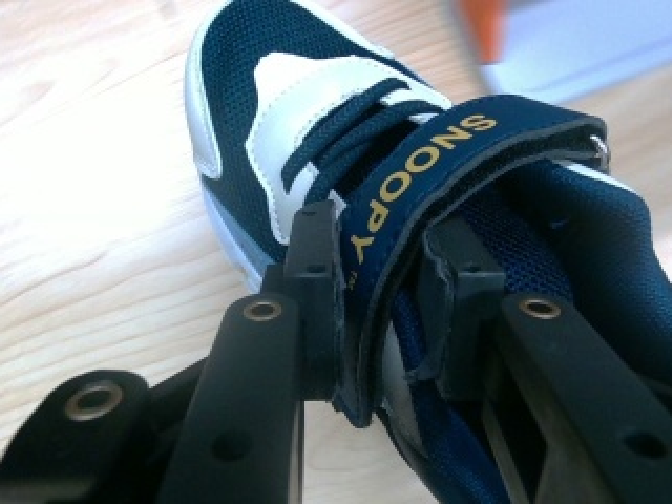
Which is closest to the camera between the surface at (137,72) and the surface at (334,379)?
The surface at (334,379).
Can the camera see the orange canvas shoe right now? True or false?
False.
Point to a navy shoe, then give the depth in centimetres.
(402,166), 10.1 centimetres
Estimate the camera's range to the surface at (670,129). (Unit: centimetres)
24.5 centimetres.
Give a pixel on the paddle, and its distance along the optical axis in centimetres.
Not visible.
